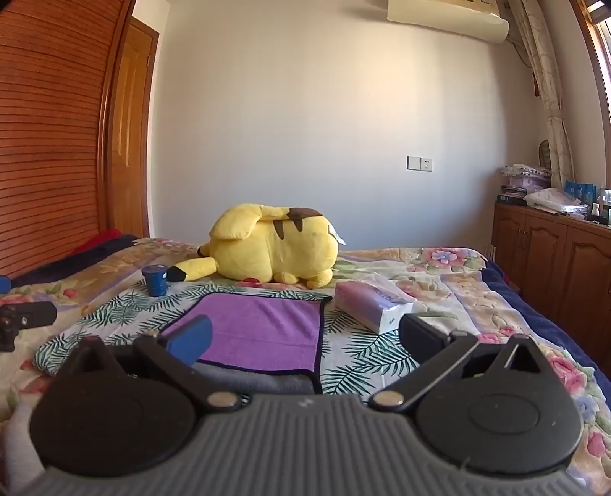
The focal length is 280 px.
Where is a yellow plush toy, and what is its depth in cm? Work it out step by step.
Position in the image: (285, 245)
Edge pixels: (255, 278), (258, 205)
Apparent size = sqrt((258 - 255)^2 + (278 - 205)^2) = 73 px
Actual size ≈ 20.9 cm
Distance = focal length * actual size / apparent size = 280 * 20.9 / 73 = 80.2 cm
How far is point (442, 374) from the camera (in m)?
0.063
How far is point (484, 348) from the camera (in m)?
0.074
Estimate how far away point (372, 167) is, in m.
1.650
